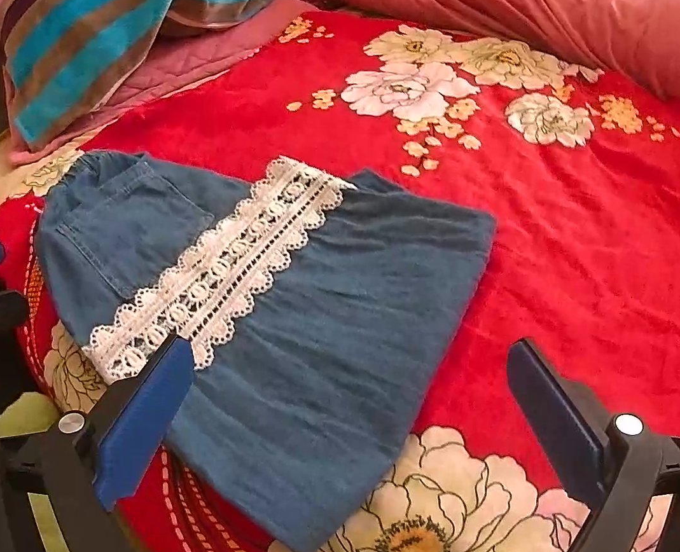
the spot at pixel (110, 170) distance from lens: 29.5 cm.
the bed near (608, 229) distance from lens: 26.4 cm.
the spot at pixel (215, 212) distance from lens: 29.7 cm.
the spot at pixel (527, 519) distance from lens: 14.4 cm.
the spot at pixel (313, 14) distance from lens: 62.3 cm.
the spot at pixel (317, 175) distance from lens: 27.8 cm.
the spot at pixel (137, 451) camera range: 7.7 cm.
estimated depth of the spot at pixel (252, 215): 26.2 cm.
